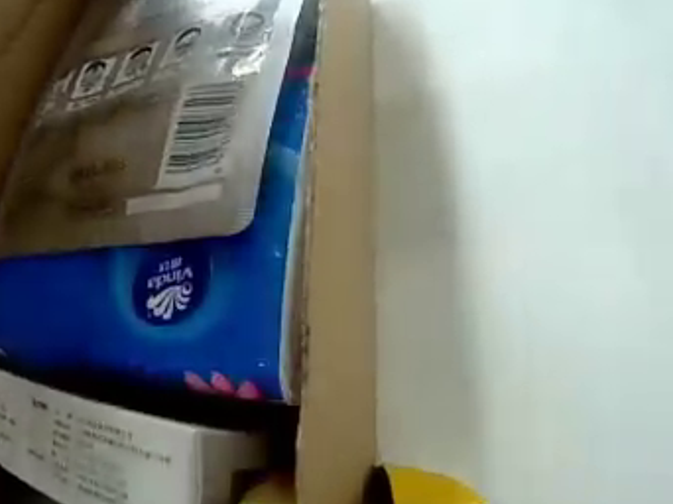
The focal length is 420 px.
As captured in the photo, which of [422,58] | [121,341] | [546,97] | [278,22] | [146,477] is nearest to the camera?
[146,477]

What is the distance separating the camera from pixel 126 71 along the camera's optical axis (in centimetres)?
12.5

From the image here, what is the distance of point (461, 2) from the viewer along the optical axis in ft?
0.635

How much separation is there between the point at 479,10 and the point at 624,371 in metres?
0.189

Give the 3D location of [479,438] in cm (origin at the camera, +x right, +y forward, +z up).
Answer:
(4.5, 11.5, -5.8)

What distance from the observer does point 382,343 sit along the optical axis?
0.135 metres

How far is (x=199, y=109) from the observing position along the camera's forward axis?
0.349 feet

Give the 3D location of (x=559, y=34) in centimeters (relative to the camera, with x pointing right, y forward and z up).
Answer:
(11.3, 17.1, 11.5)

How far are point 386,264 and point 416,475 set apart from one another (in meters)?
0.075

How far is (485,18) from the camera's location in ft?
0.606

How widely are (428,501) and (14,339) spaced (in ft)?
0.440

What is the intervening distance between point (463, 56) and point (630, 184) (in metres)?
0.096

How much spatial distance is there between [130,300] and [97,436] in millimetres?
35

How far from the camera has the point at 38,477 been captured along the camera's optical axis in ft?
0.262

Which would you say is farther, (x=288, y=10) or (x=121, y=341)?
(x=288, y=10)

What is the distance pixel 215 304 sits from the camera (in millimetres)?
89

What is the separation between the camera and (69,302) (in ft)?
0.333

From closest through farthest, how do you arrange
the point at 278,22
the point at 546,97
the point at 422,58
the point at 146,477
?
the point at 146,477 < the point at 278,22 < the point at 546,97 < the point at 422,58

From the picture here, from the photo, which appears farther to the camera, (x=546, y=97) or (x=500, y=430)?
(x=546, y=97)

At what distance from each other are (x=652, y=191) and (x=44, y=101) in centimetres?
25.7

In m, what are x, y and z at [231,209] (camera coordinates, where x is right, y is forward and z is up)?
(-0.024, 0.094, 0.010)

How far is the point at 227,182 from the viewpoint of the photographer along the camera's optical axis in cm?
9.6

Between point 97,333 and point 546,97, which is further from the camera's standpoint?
point 546,97
